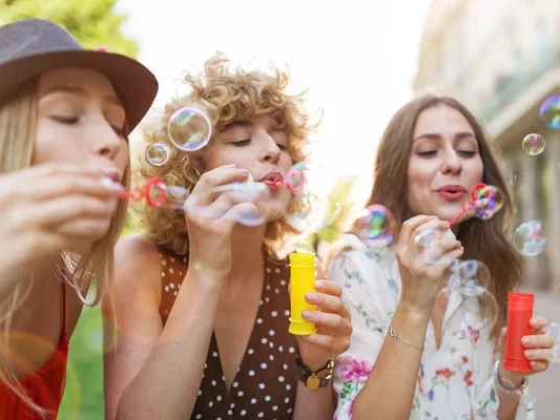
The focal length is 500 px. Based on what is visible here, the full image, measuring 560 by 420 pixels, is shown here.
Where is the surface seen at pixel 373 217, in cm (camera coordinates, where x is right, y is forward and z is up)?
(39, 208, -3)

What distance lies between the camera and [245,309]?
2.01 metres

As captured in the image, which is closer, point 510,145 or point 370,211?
point 370,211

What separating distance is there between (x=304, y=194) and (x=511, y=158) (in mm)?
14139

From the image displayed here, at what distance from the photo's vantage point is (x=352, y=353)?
1.83 metres

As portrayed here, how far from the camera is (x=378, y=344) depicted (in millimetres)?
1837

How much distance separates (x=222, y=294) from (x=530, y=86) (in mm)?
12398

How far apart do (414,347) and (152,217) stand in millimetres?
1113

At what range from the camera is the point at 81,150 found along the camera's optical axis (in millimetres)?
1116

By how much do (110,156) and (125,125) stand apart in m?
0.33

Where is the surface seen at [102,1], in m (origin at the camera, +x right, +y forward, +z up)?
(-1.82, 5.14, 2.14)

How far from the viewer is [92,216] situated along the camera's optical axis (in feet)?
2.98

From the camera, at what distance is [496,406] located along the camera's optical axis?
1.94 meters

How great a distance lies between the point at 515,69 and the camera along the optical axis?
1395cm

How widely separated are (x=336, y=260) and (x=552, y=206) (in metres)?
10.7

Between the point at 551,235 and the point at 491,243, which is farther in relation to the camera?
the point at 551,235

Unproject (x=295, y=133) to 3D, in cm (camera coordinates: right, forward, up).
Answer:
(7, 214, 33)

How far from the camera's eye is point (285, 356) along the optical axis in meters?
1.95

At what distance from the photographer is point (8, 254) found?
0.85 m

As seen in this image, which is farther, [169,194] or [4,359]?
[169,194]

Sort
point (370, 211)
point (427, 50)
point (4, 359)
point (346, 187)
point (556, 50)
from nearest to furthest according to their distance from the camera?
point (4, 359) < point (370, 211) < point (346, 187) < point (556, 50) < point (427, 50)

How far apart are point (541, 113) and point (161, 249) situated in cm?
228

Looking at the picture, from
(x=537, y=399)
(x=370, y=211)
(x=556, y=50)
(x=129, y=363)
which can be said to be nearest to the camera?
(x=129, y=363)
